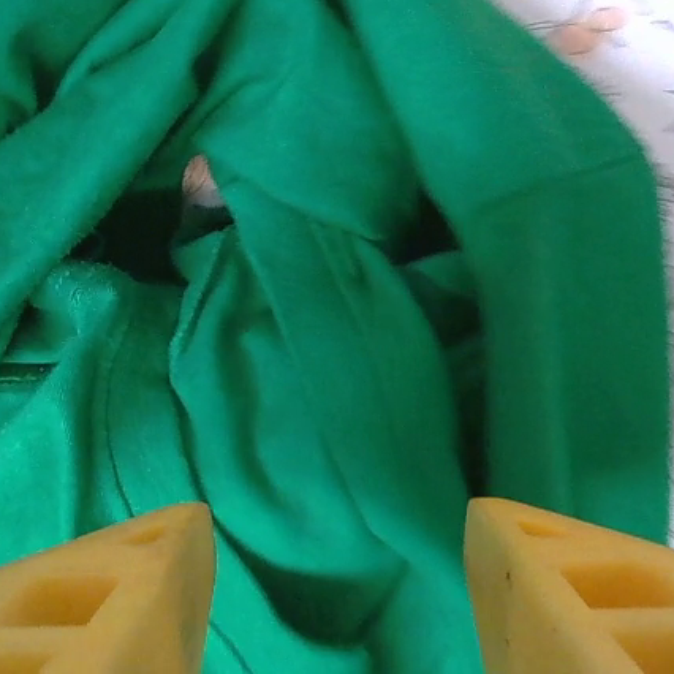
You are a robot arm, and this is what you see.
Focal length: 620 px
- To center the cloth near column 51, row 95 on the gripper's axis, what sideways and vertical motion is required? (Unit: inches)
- 3.3in to the left; 1.9in up
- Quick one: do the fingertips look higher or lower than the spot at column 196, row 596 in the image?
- higher
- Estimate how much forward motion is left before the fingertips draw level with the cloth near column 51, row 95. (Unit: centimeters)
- about 12.4cm
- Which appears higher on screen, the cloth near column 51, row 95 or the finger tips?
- the cloth near column 51, row 95
